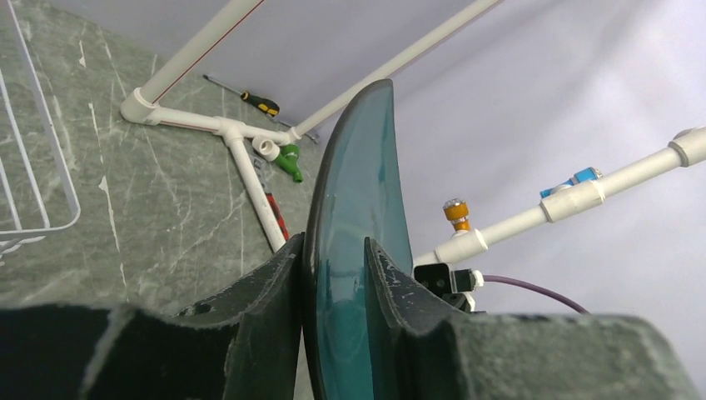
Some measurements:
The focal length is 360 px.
Question: Forward distance along the approach axis, fingertips to the dish rack at pixel [22, 237]? Reply in plain English.
Answer: 101 mm in the pointing direction.

Question: Sideways adjustment for the dish rack at pixel [22, 237]? Reply in plain English.
Answer: Approximately 304 mm to the left.

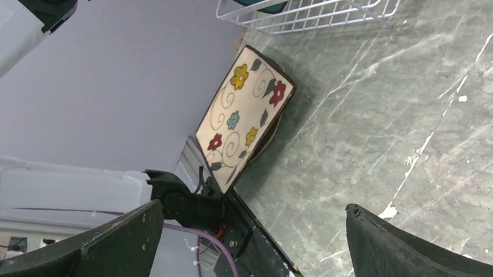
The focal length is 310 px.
Question: Forward distance along the approach axis, fingertips to the brown square floral plate at pixel [257, 88]? Reply in plain English.
Answer: 358 mm in the pointing direction.

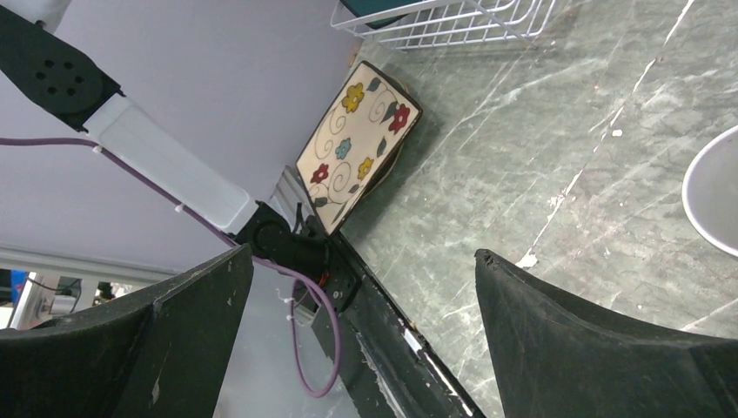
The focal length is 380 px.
Question: Forward distance along the approach axis, fingertips to the brown square floral plate at pixel [372, 115]? Reply in plain English.
Answer: 365 mm in the pointing direction.

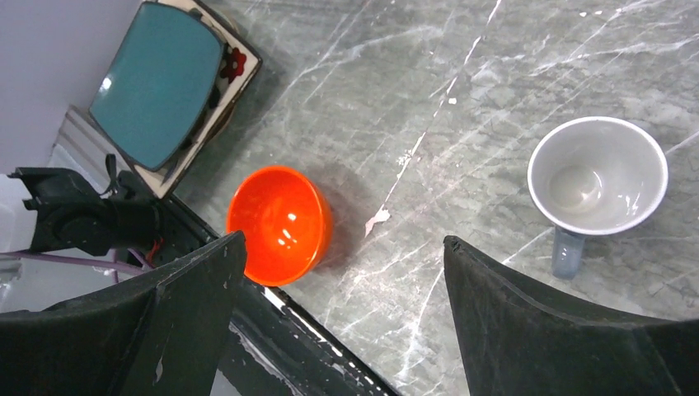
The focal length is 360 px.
Question: Forward distance along the approach axis, fingertips to the orange bowl at pixel [280, 214]? Reply in plain English.
Answer: 138 mm in the pointing direction.

